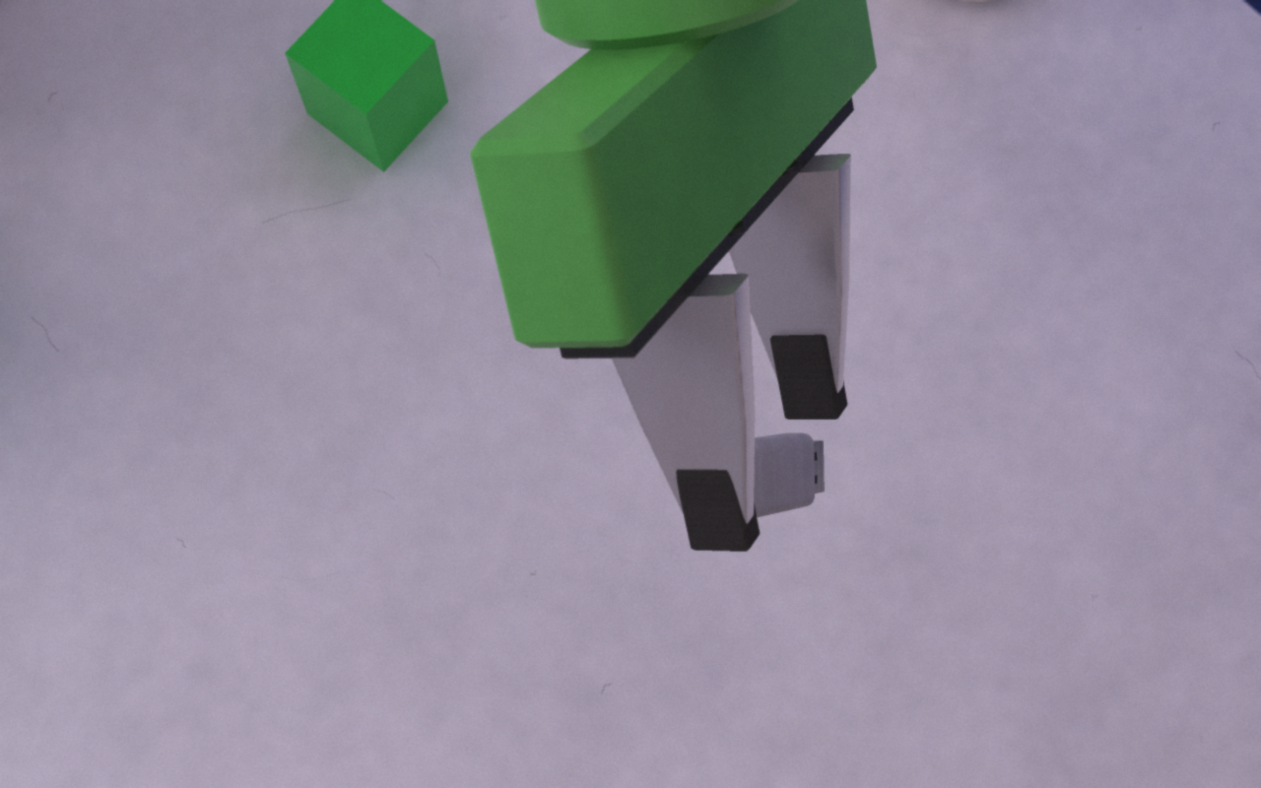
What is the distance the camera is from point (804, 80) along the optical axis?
473 mm

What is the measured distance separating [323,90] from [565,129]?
1.370 ft

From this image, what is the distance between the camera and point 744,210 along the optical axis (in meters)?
0.442

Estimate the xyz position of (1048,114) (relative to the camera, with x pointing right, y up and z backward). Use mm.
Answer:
(156, 105, -824)

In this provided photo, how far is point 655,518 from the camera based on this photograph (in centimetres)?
77.8

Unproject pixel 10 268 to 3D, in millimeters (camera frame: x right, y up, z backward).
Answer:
(-229, 46, -813)

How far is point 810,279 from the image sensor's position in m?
0.495

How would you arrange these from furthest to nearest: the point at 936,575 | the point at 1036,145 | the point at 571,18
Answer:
the point at 1036,145 → the point at 936,575 → the point at 571,18

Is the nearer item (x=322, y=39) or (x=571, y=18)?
(x=571, y=18)

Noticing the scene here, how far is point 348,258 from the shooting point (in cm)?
81.1

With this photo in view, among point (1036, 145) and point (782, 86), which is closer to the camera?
point (782, 86)

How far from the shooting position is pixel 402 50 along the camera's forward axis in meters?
0.781

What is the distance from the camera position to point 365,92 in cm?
77.7

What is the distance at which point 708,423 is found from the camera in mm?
446

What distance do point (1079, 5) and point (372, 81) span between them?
27.1 centimetres

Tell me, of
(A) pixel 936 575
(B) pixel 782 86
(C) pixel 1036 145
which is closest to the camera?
(B) pixel 782 86

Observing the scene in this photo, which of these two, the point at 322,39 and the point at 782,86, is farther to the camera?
the point at 322,39

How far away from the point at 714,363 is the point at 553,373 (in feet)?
1.186

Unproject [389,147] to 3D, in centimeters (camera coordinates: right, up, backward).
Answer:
(-8.9, 9.1, -81.1)

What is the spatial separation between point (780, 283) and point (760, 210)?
0.128 ft

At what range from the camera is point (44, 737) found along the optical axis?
758 millimetres

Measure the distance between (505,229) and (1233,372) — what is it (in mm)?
464

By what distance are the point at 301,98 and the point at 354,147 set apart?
2.6 centimetres
